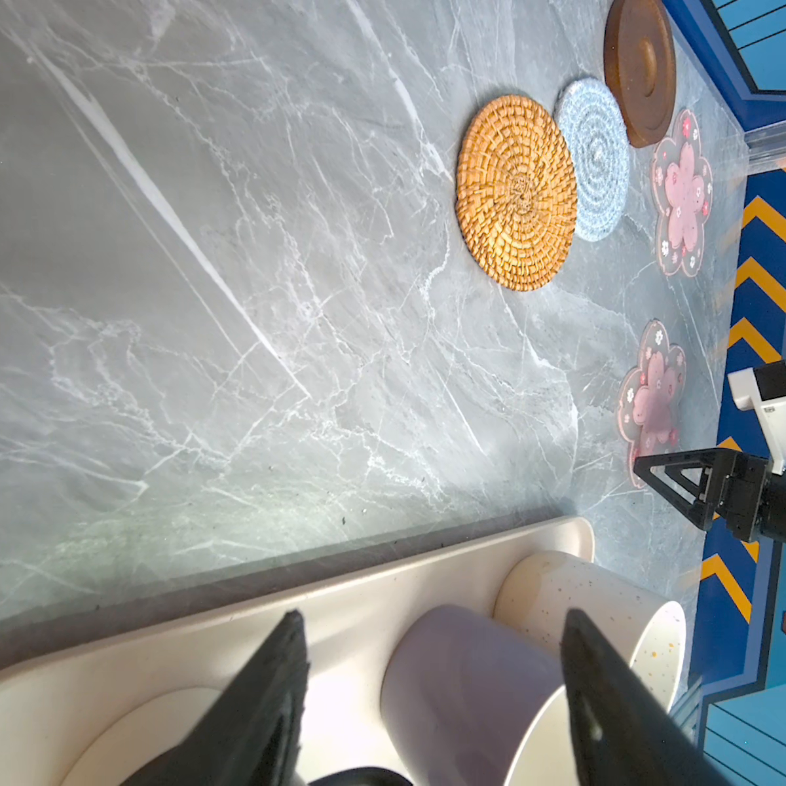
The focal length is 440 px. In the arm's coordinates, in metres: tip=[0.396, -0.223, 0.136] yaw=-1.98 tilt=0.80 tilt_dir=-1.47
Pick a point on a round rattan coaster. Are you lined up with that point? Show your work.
Round rattan coaster: pixel (514, 175)
Spot straight below the gripper: (235, 493)
Gap right in the image ≈ 0.165 m
Gap up in the image ≈ 0.151 m
Image right, in the arm's axes = (cos(yaw), sin(yaw)) = (cos(-1.98), sin(-1.98)) = (-0.398, -0.917)
Image up, in the arm's axes = (-sin(yaw), cos(yaw)) = (0.917, -0.398)
Move = gap right × image right + gap up × image up = 0.165 × (-0.398, -0.917) + 0.151 × (0.917, -0.398) = (0.073, -0.211) m
Goal = tip + move = (0.396, -0.223) + (0.073, -0.211) = (0.469, -0.434) m
Distance to move = √(0.073² + (-0.211)²) = 0.223 m
Lined up (within 0.02 m)? 0.223 ≥ 0.02, so no
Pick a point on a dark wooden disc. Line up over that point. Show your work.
Dark wooden disc: pixel (641, 74)
Spot straight below the gripper: (235, 493)
Gap right in the image ≈ 0.329 m
Gap up in the image ≈ 0.260 m
Image right, in the arm's axes = (cos(yaw), sin(yaw)) = (cos(-1.98), sin(-1.98)) = (-0.398, -0.917)
Image up, in the arm's axes = (-sin(yaw), cos(yaw)) = (0.917, -0.398)
Move = gap right × image right + gap up × image up = 0.329 × (-0.398, -0.917) + 0.260 × (0.917, -0.398) = (0.107, -0.405) m
Goal = tip + move = (0.396, -0.223) + (0.107, -0.405) = (0.503, -0.628) m
Distance to move = √(0.107² + (-0.405)²) = 0.419 m
Lined up before the move (within 0.02 m)? 0.419 ≥ 0.02, so no
